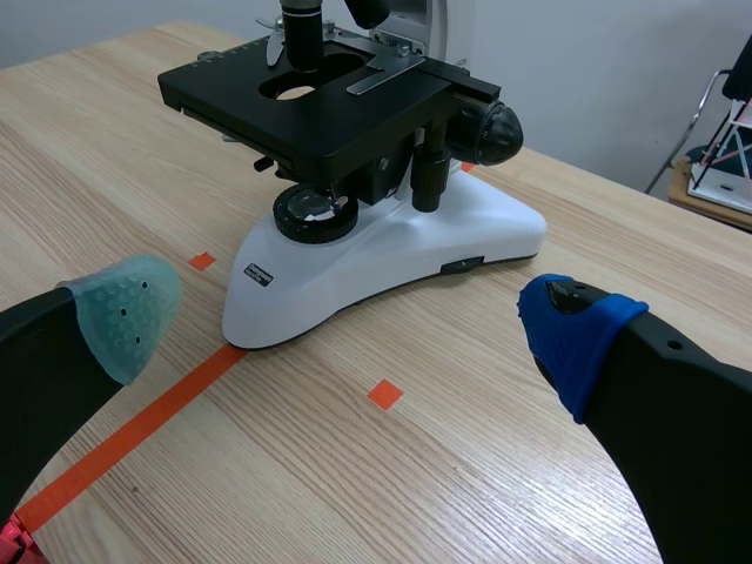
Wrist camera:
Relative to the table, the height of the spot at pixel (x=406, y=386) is 0.0 centimeters.
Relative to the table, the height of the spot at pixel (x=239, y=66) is 18.6 centimeters.
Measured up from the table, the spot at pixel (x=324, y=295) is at 4.2 centimeters.
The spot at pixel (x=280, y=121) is 18.5 centimeters above the table.
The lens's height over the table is 30.6 centimeters.
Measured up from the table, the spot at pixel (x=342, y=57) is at 18.4 centimeters.
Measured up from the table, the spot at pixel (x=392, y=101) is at 18.6 centimeters.
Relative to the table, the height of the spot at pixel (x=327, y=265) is 6.3 centimeters.
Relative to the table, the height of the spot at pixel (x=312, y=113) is 18.5 centimeters.
